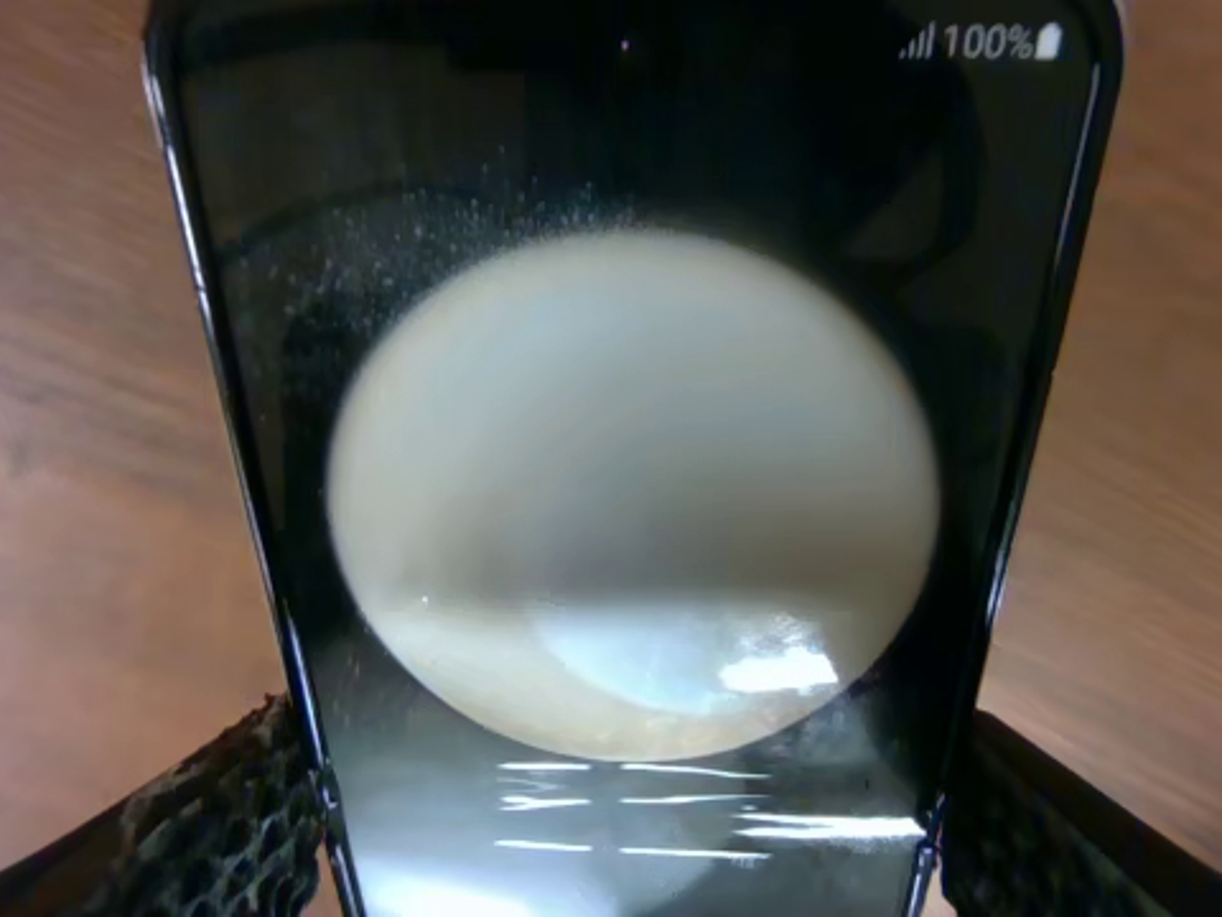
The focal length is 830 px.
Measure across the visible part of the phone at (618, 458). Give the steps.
Actual size ≈ 7.3 cm
Edges: (235, 458), (1029, 458)
Apparent size = 1029 - 235 = 794 px
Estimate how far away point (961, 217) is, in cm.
6.6
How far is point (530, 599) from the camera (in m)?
0.081
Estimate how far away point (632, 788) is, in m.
0.092
